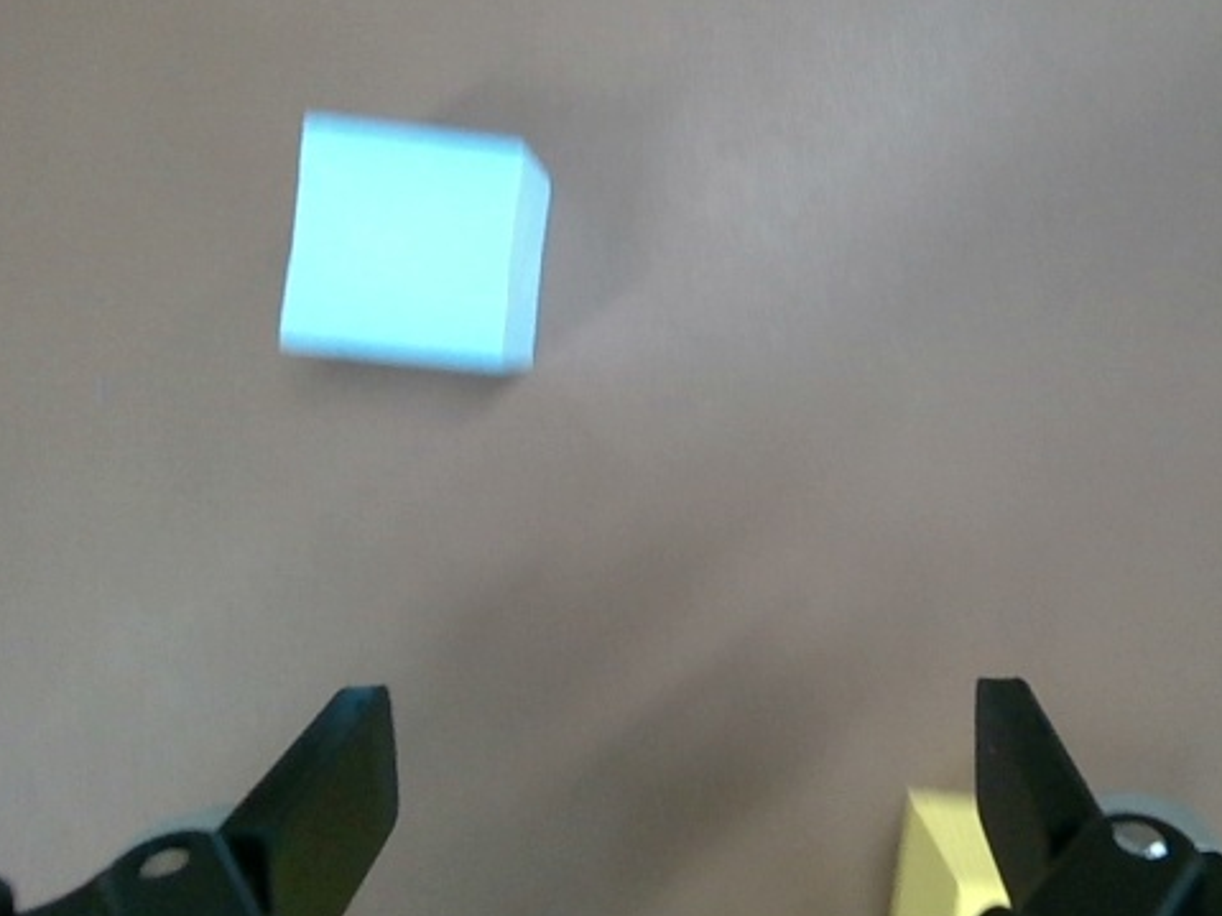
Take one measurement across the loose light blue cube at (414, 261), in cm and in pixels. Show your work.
Real size ≈ 6.5 cm
Edges: (403, 363), (430, 127)
Size in pixels = sqrt((430 - 403)^2 + (363 - 127)^2) = 238 px
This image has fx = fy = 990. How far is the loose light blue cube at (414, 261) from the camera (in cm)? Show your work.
Distance from the camera = focal length * real size / size in pixels = 990 * 6.5 / 238 = 27.0 cm
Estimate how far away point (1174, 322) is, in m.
0.341
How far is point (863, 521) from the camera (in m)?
0.335
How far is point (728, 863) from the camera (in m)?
0.332
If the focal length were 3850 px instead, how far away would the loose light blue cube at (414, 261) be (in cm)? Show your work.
Distance from the camera = focal length * real size / size in pixels = 3850 * 6.5 / 238 = 105.1 cm
